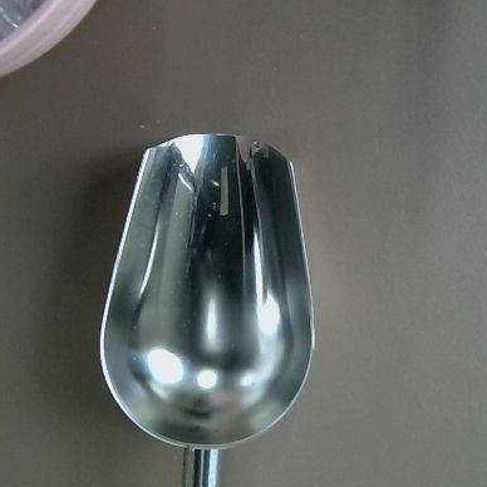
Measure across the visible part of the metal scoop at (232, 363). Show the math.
Actual size ≈ 9.6 cm
Edge pixels: (101, 337), (305, 378)
Apparent size = √((305 - 101)² + (378 - 337)²) = 208 px
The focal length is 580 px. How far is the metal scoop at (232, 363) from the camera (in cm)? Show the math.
Distance = focal length × actual size / apparent size = 580 × 9.6 / 208 = 26.8 cm
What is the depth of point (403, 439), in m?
0.315
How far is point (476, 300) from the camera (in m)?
0.302
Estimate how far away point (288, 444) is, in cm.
31.6
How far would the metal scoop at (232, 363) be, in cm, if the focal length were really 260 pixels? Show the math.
Distance = focal length × actual size / apparent size = 260 × 9.6 / 208 = 12.0 cm
